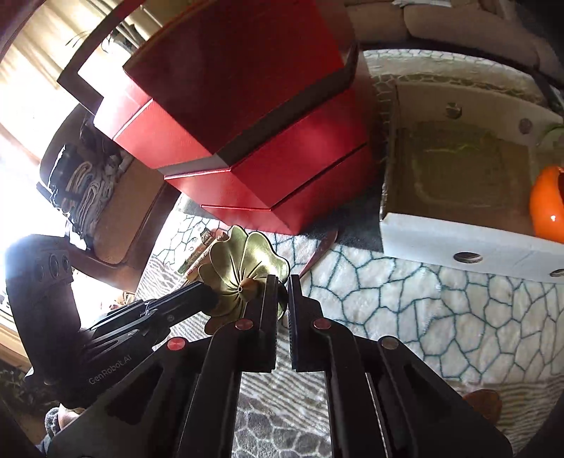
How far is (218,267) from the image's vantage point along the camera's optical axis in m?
0.15

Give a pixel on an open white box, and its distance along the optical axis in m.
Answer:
(458, 247), 0.108 m

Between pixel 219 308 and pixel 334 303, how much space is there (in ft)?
0.33

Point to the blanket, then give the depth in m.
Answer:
(423, 317), 0.137 m

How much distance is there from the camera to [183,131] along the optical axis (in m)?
0.11

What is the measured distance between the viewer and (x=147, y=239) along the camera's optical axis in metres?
0.74

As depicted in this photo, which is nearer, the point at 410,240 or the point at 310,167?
the point at 410,240

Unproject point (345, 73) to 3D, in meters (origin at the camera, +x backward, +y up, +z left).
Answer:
(-0.119, 0.108, -0.045)

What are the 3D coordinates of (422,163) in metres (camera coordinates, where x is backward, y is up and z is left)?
(-0.191, 0.069, -0.153)

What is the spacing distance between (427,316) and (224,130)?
202mm

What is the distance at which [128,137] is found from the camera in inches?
5.41

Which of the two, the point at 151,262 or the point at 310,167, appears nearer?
the point at 310,167

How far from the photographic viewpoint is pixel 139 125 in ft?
0.38

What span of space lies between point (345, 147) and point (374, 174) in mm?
61

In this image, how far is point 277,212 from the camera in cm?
19.5

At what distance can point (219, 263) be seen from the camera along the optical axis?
15.3cm

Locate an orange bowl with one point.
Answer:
(550, 204)

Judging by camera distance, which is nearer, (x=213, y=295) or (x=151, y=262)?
(x=213, y=295)

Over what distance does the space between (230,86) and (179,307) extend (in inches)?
5.56

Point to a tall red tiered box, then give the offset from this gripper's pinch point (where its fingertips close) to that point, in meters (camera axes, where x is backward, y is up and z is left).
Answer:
[254,134], offset (-0.003, 0.097, 0.018)

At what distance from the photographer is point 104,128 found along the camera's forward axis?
0.426 ft
